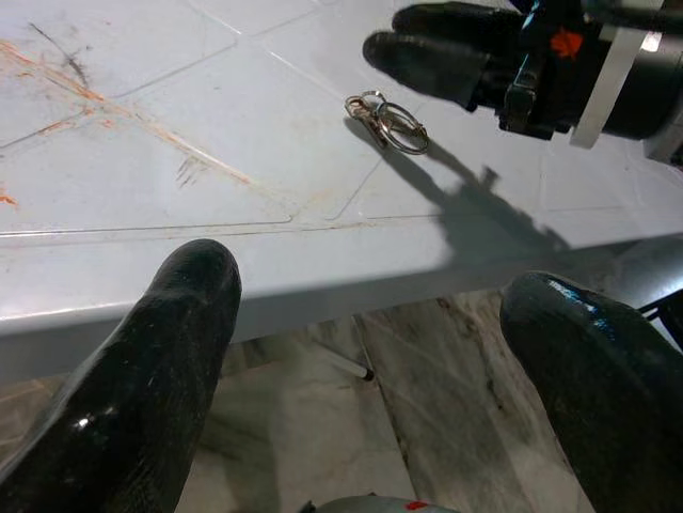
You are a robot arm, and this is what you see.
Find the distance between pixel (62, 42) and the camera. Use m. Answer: 0.204 m.
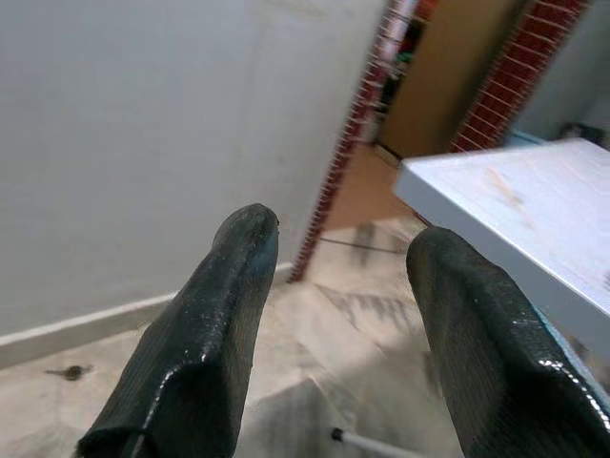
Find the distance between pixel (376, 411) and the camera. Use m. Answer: 1.015 m.
